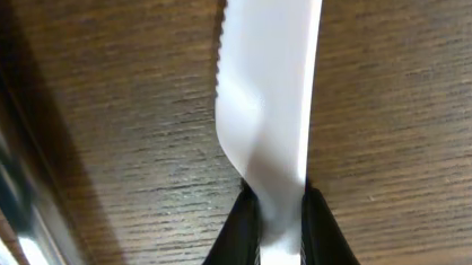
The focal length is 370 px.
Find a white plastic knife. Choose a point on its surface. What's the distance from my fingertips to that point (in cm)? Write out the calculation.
Where the fingertips would meet: pixel (280, 209), depth ≈ 9.5 cm
White plastic knife: pixel (272, 12), depth ≈ 7.6 cm
Ahead = object depth - fingertip depth = 7.6 - 9.5 = -1.9 cm
Right of the fingertips ≈ -0.2 cm
Down from the fingertips ≈ -4.8 cm
Distance = √(ahead² + right² + down²) = √((-1.9)² + (-0.2)² + (-4.8)²) = 5.2 cm
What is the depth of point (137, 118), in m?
0.09
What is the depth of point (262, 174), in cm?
9.3
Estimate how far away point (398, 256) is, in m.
0.10
